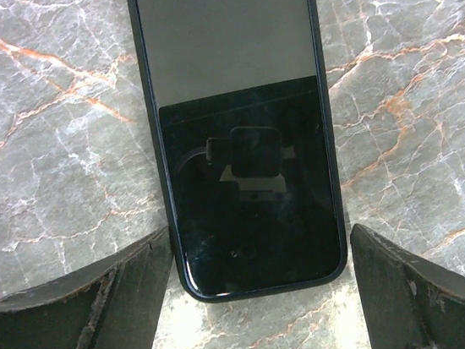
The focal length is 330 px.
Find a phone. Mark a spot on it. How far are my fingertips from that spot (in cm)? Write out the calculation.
Where the fingertips would meet: at (262, 233), depth ≈ 14.9 cm
Phone: at (232, 68), depth ≈ 14.7 cm
Ahead = object depth - fingertip depth = 14.7 - 14.9 = -0.2 cm
Right of the fingertips ≈ -1.4 cm
Down from the fingertips ≈ -7.4 cm
Distance = √(ahead² + right² + down²) = √((-0.2)² + (-1.4)² + (-7.4)²) = 7.5 cm
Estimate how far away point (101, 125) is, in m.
0.146
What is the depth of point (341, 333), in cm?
16.4
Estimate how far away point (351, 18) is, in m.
0.148
